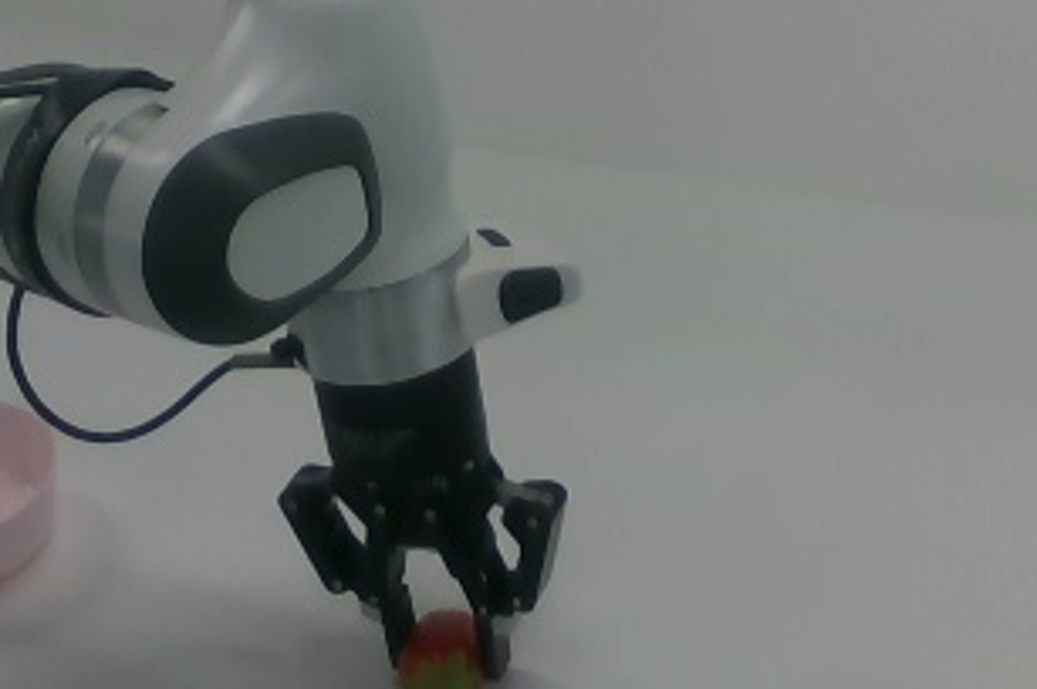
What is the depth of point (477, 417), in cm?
92.0
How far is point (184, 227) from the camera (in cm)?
77.4
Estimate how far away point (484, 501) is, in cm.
92.6
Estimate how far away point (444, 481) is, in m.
0.930
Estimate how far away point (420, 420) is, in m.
0.897
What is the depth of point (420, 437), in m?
0.899
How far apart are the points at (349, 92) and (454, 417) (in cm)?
16.7
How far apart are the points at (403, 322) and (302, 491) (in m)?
0.141
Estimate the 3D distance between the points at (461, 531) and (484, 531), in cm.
2.6
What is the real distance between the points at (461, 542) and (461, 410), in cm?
7.1
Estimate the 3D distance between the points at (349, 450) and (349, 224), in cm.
13.9
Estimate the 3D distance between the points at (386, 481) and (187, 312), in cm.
16.4
